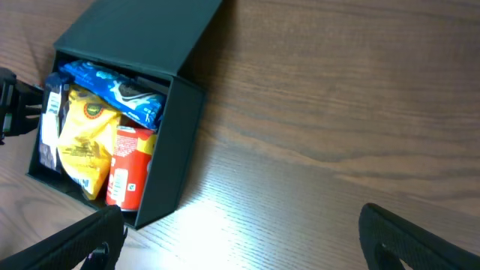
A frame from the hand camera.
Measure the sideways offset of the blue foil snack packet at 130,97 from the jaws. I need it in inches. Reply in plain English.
About 4.9 inches to the left.
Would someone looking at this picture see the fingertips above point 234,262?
Yes.
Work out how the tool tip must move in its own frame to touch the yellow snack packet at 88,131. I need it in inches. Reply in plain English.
You'd move 7.6 inches to the left, 2.2 inches down and 8.3 inches forward.
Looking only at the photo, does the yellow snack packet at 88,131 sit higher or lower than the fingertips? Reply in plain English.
The yellow snack packet at 88,131 is higher in the photo.
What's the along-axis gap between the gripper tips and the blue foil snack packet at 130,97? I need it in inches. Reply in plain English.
Roughly 7.9 inches.
